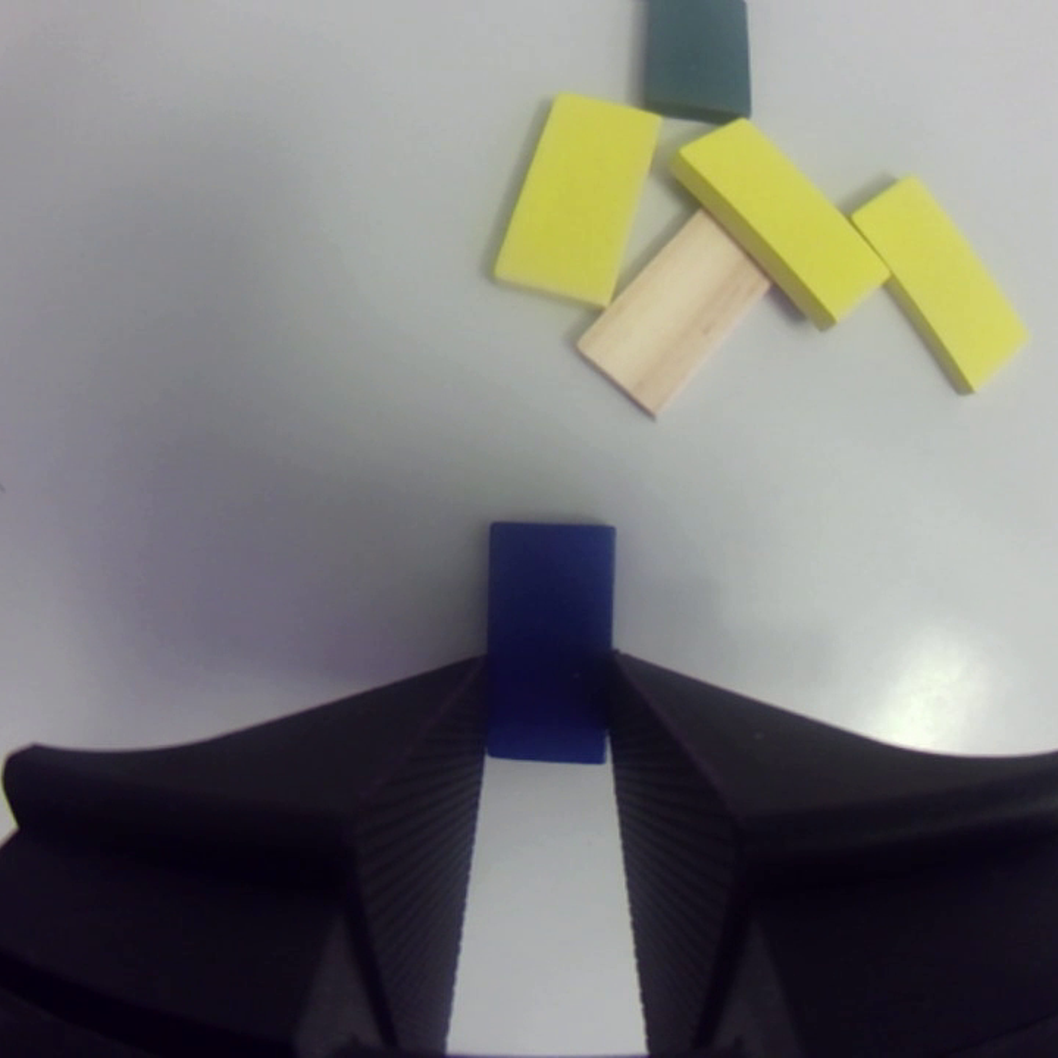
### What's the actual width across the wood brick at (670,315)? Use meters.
0.019 m

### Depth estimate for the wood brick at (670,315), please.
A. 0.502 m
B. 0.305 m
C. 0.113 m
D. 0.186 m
C. 0.113 m

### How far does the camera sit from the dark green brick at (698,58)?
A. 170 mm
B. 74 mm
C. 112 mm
C. 112 mm

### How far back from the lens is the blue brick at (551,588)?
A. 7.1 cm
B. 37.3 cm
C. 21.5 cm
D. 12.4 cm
D. 12.4 cm

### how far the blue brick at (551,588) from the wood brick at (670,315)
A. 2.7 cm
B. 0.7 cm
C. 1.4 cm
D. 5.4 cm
D. 5.4 cm

